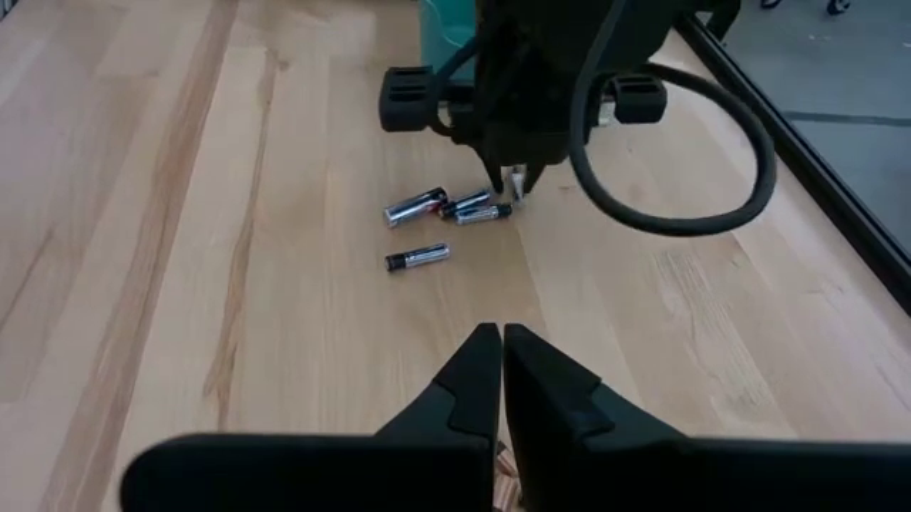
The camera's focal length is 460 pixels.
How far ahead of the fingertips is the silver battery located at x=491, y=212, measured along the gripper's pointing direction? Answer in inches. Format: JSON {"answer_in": 9.4}
